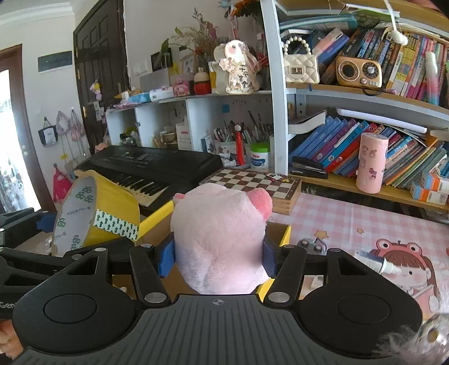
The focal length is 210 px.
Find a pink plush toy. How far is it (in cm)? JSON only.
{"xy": [222, 233], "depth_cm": 10.7}
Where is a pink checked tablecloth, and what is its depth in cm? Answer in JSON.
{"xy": [351, 213], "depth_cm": 47.7}
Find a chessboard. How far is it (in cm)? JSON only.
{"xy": [252, 182], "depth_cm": 60.5}
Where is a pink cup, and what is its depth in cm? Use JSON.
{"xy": [370, 163], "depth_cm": 45.2}
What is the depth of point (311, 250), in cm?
34.8
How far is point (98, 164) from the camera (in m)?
1.04
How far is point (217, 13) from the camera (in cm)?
70.4
